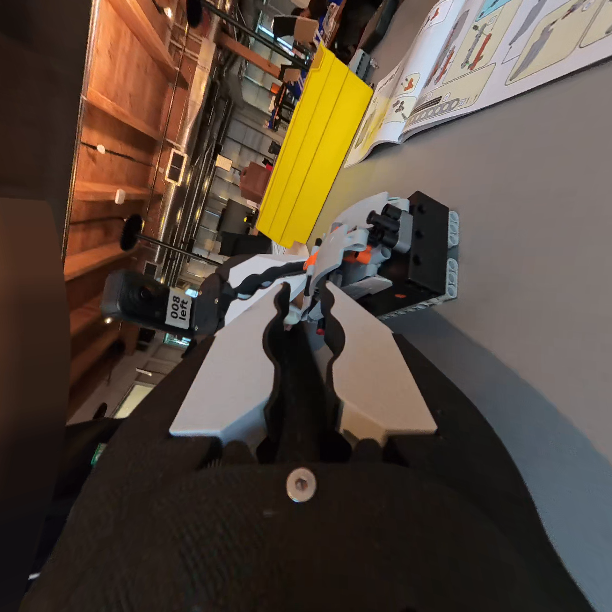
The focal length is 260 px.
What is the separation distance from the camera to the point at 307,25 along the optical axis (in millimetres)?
2630

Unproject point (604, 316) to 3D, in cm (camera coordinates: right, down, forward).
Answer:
(9.6, 0.4, 8.2)

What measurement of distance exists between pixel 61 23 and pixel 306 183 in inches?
127.19

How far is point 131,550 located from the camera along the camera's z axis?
42 millimetres

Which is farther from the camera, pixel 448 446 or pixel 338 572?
pixel 448 446

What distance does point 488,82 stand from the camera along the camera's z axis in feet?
0.540

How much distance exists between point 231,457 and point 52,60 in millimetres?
3569

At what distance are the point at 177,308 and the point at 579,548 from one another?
292 mm

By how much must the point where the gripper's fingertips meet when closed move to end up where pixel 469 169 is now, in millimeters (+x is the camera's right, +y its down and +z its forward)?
(103, -71, 6)

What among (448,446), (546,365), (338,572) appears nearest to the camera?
(338,572)

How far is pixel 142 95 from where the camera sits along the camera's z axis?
473.1 centimetres

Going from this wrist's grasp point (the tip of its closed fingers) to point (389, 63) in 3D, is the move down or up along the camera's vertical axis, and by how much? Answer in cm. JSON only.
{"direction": "up", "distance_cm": 35.7}

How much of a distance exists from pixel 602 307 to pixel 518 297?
0.086ft

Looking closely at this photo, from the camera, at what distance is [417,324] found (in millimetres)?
158

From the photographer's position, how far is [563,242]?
100 millimetres

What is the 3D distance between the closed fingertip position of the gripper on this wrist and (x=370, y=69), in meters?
0.562

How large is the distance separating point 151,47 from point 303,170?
6221 mm

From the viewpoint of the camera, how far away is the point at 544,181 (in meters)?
0.114

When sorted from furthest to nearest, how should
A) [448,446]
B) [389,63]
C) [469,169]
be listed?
1. [389,63]
2. [469,169]
3. [448,446]

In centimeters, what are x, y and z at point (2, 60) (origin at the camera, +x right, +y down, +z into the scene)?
(-236.3, -191.4, 199.9)

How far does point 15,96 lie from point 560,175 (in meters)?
3.614

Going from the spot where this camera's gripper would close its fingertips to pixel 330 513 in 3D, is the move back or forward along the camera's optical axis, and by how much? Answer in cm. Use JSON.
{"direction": "back", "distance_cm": 10.7}

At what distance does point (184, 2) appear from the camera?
485.7 centimetres

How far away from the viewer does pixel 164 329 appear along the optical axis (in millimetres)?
251

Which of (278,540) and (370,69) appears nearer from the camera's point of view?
(278,540)

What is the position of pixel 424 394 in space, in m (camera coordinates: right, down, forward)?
(0.033, 0.025, 0.072)

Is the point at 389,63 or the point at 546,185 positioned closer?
the point at 546,185
